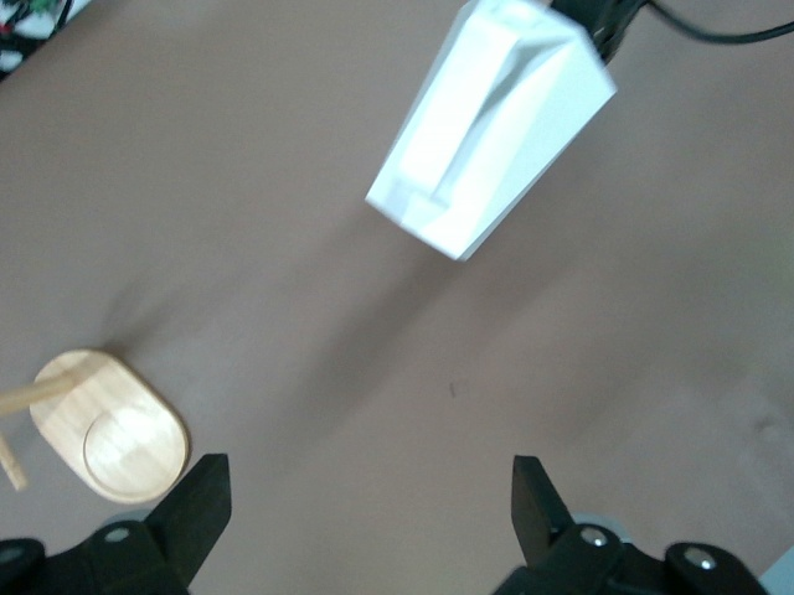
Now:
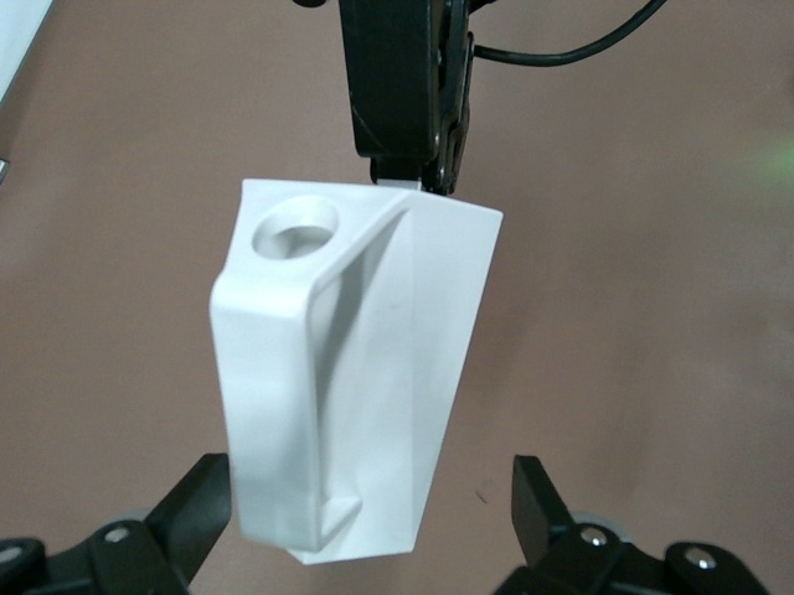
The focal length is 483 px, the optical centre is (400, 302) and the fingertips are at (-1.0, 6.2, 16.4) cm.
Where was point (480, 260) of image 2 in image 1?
[578, 114]
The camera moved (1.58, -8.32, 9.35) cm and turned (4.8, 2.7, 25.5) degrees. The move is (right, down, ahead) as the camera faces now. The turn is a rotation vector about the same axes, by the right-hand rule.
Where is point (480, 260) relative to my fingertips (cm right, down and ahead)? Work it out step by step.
Match in image 1: (578, 114)
Lens distortion: small
With the camera's turn undone = (578, 114) rotated by (-4.8, -2.7, -25.5) degrees = (463, 110)
Disparity in y = 110 − 260 = -150 px
Pixels from centre = 110 − 302 = -192 px
Depth = (focal length × move down − pixels from centre × move ahead) / disparity = (483 × (-8.32) − (-192) × 9.35) / (-150) = (-4018.56 − (-1795.2)) / (-150) = -2223.36 / (-150) = 14.8 cm
Right of the camera = (x − centre x) × depth / focal length = (480 − 400) × 14.8 / 483 = 2.5 cm
Down from the camera = (y − centre y) × depth / focal length = (260 − 302) × 14.8 / 483 = -1.3 cm
From the fingertips = (right, down, depth) − fingertips = (2.5, -1.3, 14.8) − (-1.0, 6.2, 16.4) = (3.5, -7.5, -1.6) cm
Would closing now pinch that exact spot? no
